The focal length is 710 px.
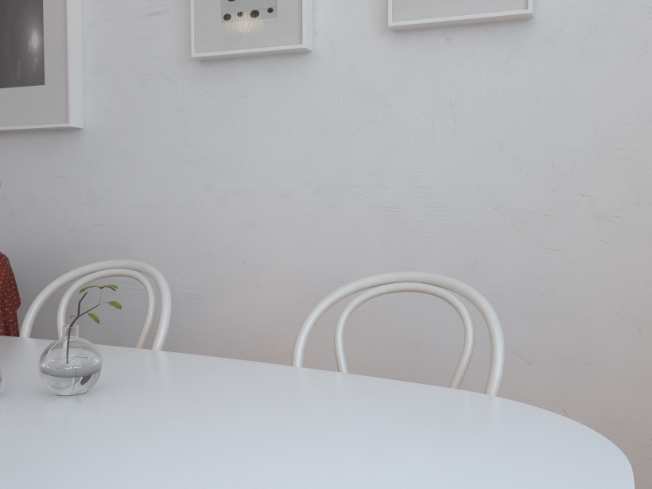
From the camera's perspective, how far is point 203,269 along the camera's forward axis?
1.83 meters

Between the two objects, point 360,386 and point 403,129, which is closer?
point 360,386

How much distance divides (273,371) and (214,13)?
3.27 feet

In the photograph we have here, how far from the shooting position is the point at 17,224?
2060mm

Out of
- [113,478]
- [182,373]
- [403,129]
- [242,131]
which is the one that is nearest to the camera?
[113,478]

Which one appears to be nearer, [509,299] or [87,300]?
[509,299]

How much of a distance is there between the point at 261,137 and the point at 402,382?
880 millimetres

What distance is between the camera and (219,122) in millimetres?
1798

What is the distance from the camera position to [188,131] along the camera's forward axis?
1831mm

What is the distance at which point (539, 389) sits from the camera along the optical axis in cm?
153

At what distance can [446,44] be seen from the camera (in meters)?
1.57

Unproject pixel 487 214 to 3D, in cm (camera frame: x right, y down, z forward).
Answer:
(36, -7, 156)

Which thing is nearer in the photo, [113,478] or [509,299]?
[113,478]

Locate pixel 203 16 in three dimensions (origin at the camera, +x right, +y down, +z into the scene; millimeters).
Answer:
(-303, -563, 1750)

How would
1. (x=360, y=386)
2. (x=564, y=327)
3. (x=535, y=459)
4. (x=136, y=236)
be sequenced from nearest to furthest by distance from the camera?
(x=535, y=459), (x=360, y=386), (x=564, y=327), (x=136, y=236)

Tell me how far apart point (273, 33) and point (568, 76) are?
2.24 feet

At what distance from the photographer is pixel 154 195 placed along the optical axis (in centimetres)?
188

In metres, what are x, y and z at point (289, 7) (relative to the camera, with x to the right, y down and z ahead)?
(-0.08, -0.56, 1.66)

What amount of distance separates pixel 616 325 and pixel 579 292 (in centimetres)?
10

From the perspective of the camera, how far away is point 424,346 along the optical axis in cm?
162

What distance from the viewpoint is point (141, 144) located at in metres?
1.89

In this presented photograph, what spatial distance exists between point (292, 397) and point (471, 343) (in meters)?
0.35

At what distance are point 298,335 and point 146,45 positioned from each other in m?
0.99
